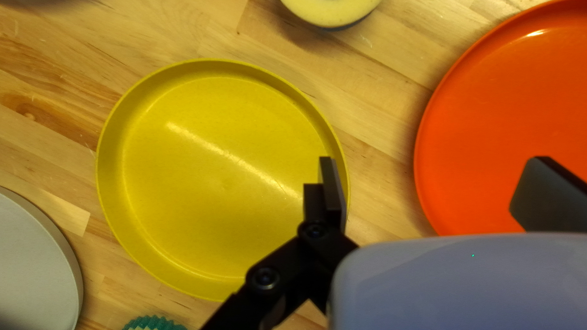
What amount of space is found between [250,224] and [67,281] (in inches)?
9.37

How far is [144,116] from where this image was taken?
32.1cm

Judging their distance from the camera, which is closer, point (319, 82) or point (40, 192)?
point (319, 82)

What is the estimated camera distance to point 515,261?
7.2 cm

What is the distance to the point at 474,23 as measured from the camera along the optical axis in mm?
279

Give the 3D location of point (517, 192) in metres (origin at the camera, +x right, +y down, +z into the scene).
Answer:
(0.102, 0.010, 0.147)

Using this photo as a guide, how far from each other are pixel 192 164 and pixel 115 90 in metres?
0.104

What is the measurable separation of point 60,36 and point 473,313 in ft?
1.280

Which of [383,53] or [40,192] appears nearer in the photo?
[383,53]

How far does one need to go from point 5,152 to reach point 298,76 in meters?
0.326

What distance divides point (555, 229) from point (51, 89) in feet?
1.349

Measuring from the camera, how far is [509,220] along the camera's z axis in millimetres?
320

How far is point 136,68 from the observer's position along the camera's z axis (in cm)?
31.4

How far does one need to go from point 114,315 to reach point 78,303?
0.047 meters

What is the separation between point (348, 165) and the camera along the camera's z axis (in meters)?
0.323

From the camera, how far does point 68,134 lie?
1.110 ft

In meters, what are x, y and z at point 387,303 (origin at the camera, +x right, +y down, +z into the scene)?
(0.019, 0.027, 0.066)

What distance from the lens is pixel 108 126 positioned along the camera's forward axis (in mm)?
307

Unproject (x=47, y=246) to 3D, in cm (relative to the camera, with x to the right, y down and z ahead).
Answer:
(-28.3, 8.8, 37.5)

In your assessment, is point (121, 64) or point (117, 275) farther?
point (117, 275)

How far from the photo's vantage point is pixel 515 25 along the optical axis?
10.44 inches
